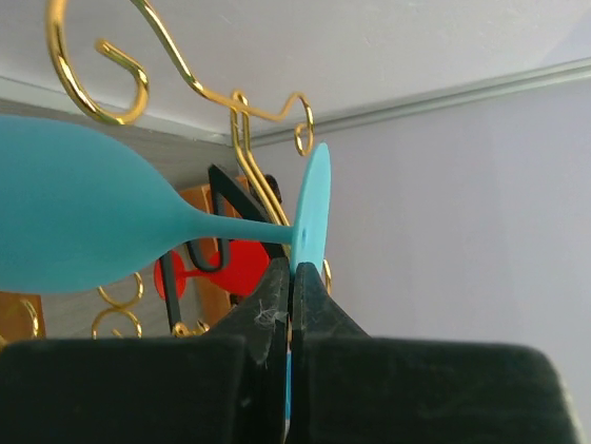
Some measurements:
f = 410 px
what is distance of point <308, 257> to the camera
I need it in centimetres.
15.5
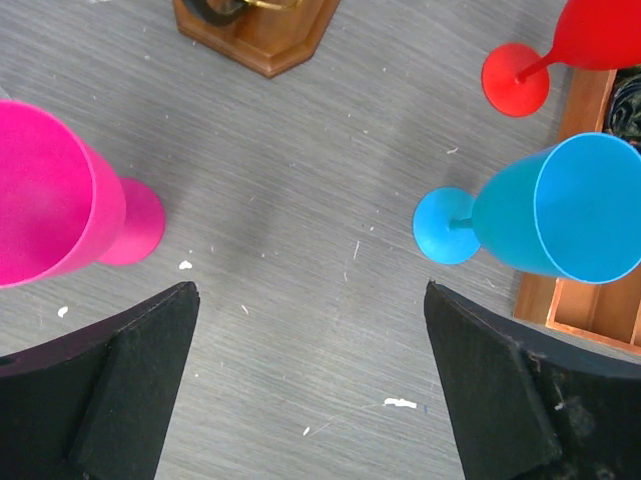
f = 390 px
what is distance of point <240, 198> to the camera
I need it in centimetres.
35.0
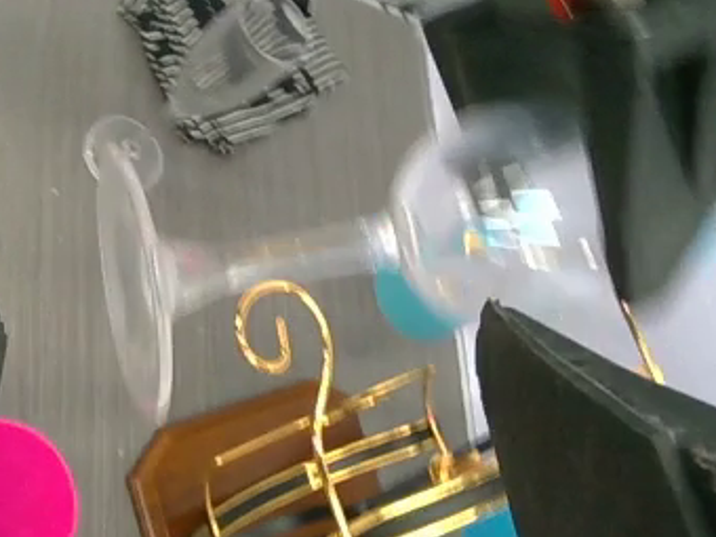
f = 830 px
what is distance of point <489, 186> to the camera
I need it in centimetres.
23.4
